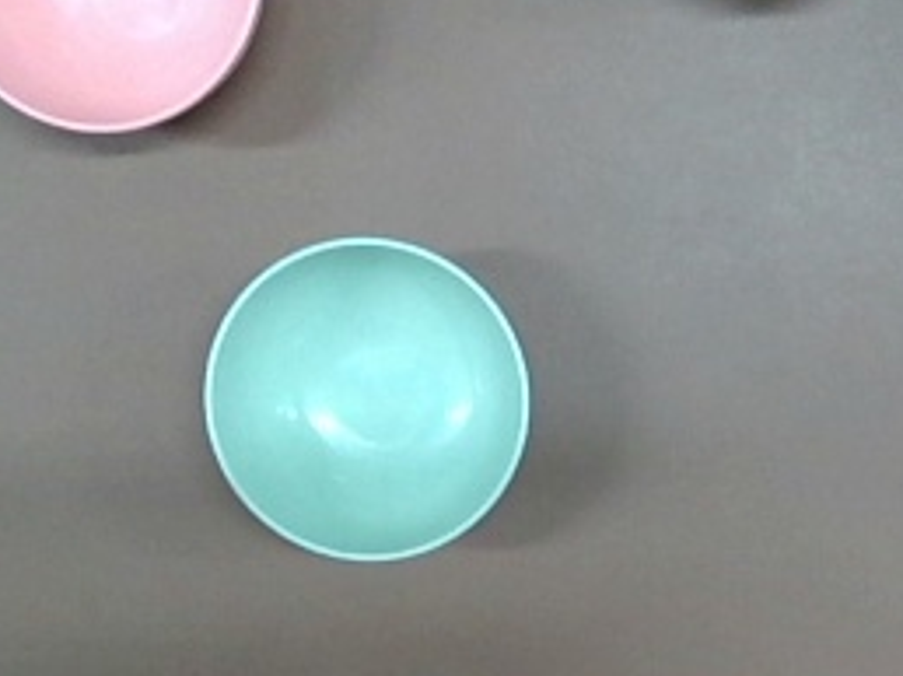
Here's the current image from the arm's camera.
the green bowl located at x=365, y=369 width estimate	5.4 inches
camera depth of the green bowl located at x=365, y=369	24.0 inches
